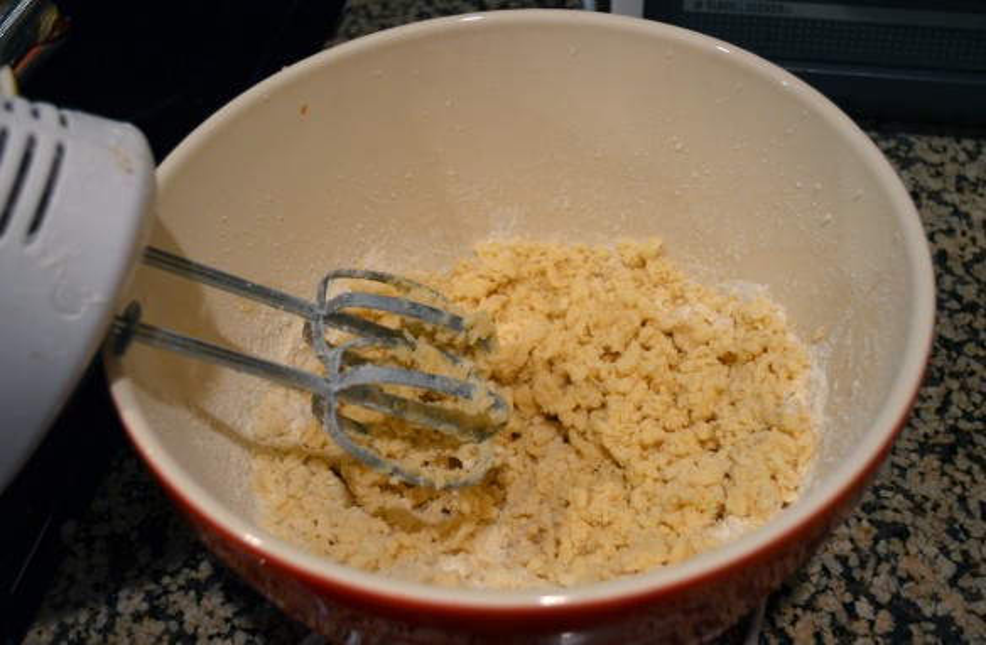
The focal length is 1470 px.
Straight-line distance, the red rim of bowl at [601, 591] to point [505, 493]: 13.8 cm.
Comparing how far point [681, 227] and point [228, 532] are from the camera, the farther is point [681, 227].
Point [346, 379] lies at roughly 49.2 cm from the camera.
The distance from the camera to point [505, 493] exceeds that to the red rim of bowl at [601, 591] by 13.5 cm.
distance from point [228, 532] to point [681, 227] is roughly 24.0 cm
